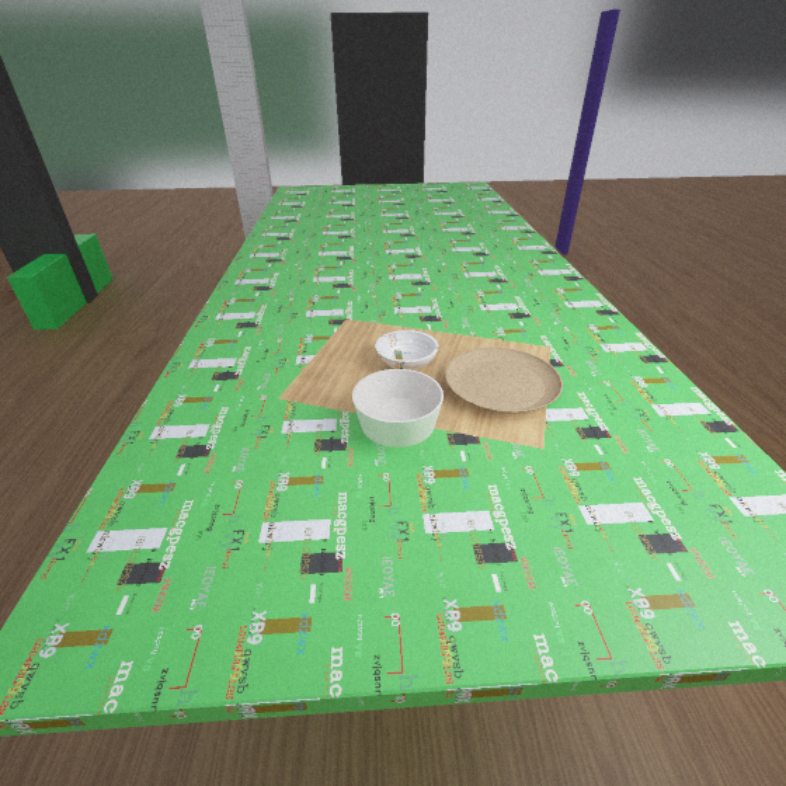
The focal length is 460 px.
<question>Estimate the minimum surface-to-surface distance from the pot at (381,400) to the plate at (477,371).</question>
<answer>4 centimeters</answer>
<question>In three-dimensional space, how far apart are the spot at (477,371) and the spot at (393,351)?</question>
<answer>14 centimeters</answer>
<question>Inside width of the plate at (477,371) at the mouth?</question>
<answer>16 centimeters</answer>
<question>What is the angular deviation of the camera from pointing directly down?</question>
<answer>54°</answer>
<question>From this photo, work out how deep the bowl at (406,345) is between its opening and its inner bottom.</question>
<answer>3 centimeters</answer>
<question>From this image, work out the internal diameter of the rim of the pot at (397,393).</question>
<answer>11 centimeters</answer>
